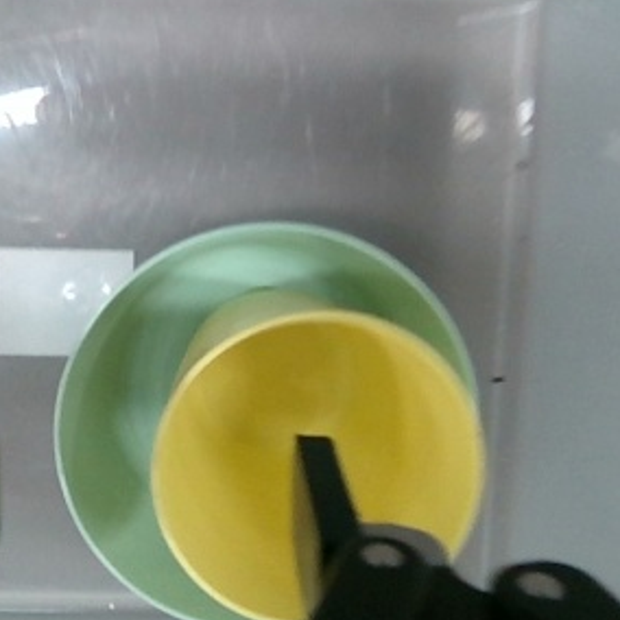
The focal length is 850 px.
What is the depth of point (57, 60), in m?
0.274
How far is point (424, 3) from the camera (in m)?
0.277
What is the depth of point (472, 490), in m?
0.204
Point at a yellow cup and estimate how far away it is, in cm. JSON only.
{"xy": [287, 365], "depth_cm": 25.4}
